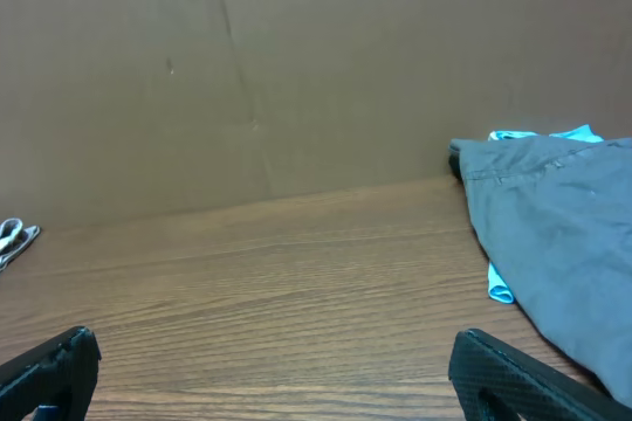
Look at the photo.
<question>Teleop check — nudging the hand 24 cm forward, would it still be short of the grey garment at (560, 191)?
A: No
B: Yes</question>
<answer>B</answer>
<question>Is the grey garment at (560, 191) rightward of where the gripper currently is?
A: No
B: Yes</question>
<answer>B</answer>
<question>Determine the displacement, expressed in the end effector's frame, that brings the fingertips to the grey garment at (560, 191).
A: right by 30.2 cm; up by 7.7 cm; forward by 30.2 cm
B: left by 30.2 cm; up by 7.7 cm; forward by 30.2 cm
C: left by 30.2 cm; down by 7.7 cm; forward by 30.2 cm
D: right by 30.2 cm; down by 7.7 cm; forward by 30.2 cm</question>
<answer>D</answer>
